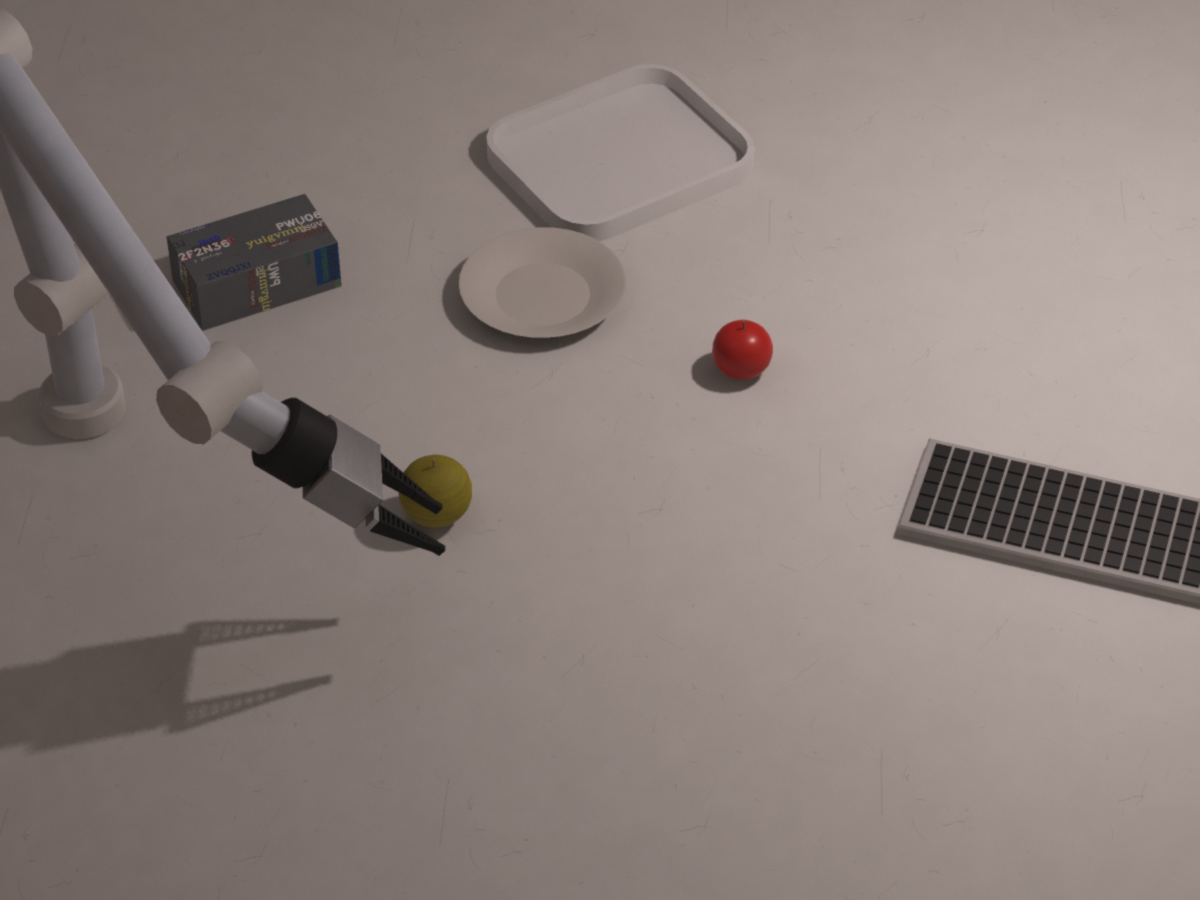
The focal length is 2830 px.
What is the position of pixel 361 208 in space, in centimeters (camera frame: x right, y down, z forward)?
(-26.2, -26.6, 311.7)

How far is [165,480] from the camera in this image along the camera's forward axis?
9.240ft

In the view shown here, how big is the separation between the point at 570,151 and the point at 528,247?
182 mm

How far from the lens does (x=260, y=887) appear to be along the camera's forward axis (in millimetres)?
2461

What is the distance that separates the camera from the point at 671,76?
10.680 ft

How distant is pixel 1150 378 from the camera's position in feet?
9.585

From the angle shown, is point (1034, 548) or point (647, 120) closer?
point (1034, 548)

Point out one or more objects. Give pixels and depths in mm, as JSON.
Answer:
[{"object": "plate", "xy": [542, 282], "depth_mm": 3023}, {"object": "keyboard", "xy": [1056, 519], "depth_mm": 2754}]

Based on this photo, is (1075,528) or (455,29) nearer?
(1075,528)

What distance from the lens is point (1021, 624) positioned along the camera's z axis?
8.789 ft

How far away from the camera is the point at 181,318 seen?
98.46 inches

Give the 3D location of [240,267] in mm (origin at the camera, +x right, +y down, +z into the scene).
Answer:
(-375, -190, 2951)

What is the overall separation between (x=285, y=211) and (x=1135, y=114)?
38.61 inches

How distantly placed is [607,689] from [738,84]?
3.057 ft

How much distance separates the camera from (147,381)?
291.9 cm

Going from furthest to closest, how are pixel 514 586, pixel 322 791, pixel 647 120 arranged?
pixel 647 120 > pixel 514 586 > pixel 322 791

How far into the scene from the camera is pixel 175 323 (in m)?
2.496

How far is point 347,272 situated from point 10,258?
36.6 centimetres
